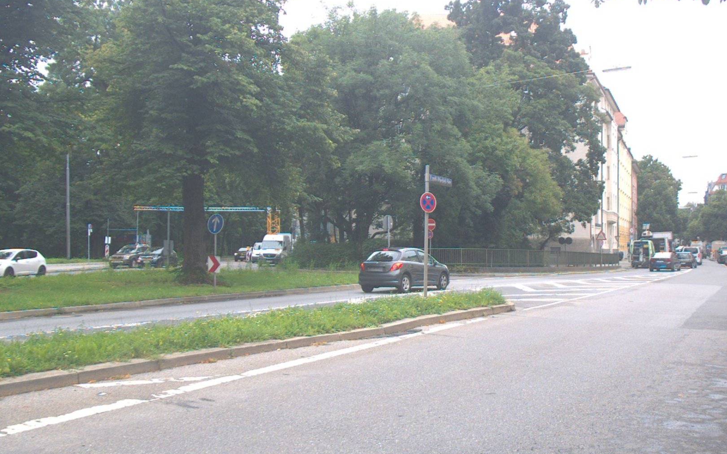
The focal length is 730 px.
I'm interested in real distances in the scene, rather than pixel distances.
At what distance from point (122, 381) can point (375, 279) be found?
16097mm

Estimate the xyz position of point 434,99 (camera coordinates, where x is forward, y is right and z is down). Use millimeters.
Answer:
(38935, 3808, -6549)

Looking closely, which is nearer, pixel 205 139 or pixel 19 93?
pixel 19 93

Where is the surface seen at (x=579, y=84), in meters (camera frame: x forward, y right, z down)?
(60.23, 18.10, -11.35)

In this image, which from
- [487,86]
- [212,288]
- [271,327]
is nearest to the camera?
[271,327]

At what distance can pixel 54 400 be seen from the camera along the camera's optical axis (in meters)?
6.92

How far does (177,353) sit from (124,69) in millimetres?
19930

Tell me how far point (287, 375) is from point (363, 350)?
215 centimetres

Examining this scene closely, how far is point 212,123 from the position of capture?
77.9 ft

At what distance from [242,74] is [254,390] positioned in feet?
57.5

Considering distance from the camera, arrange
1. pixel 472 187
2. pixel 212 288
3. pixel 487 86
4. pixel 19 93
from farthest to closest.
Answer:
pixel 487 86, pixel 472 187, pixel 212 288, pixel 19 93

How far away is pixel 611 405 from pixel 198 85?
17.0 meters

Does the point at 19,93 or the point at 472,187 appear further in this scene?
the point at 472,187

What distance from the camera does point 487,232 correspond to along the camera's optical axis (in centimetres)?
5049

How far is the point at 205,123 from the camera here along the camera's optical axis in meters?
23.7

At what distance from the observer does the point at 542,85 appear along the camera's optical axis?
54632 mm

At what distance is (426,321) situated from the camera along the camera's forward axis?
13.6 metres

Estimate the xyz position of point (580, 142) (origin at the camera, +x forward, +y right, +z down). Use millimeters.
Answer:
(58470, 17660, -6532)

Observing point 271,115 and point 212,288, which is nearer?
point 271,115

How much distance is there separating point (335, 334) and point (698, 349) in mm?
5677

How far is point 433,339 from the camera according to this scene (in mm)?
11739

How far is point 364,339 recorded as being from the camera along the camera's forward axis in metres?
11.6

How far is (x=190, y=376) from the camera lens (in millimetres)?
8244
